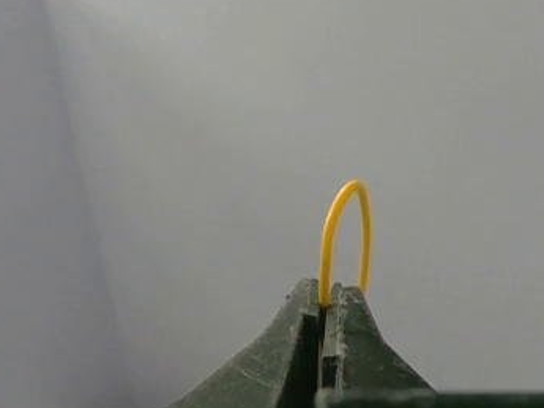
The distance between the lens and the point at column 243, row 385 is 9.1 centimeters.
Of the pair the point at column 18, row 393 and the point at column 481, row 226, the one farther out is the point at column 18, row 393.
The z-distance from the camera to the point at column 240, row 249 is 85.1 centimeters.
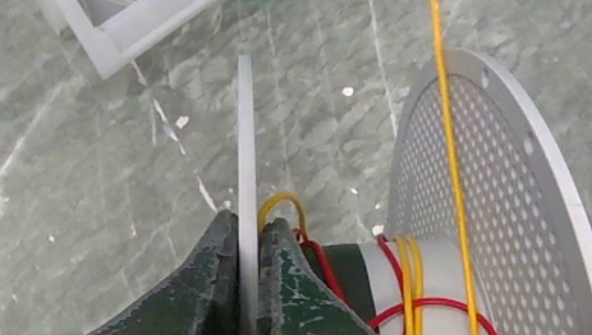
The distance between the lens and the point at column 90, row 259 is 38.7 centimeters.
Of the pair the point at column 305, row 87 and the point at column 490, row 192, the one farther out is the point at column 305, row 87.
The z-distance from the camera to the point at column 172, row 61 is 42.8 centimeters.
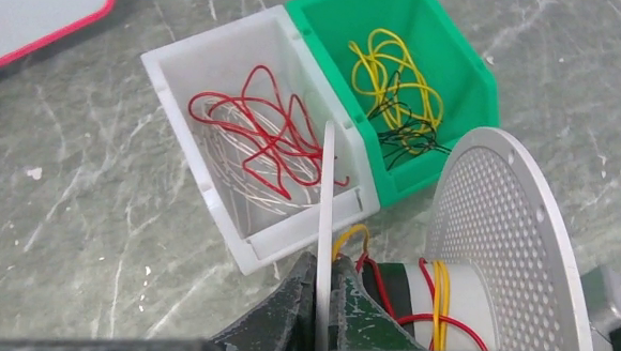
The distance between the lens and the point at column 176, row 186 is 41.3 centimeters.
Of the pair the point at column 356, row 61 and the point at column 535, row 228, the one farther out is the point at column 356, row 61.
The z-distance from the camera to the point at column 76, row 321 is 36.8 centimeters.
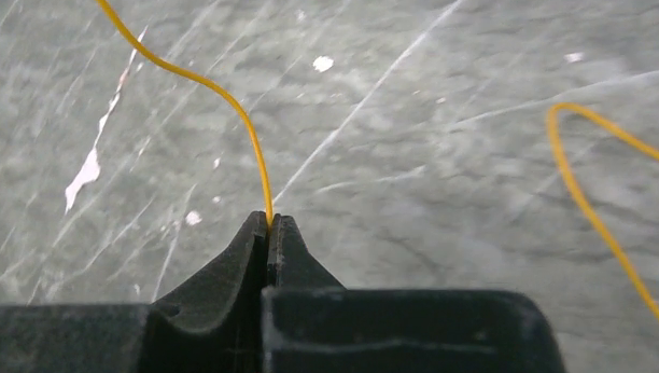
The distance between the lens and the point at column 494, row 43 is 18.5 centimeters.
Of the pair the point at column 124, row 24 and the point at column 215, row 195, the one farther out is the point at column 124, row 24.
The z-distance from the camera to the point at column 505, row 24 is 18.5 centimeters.
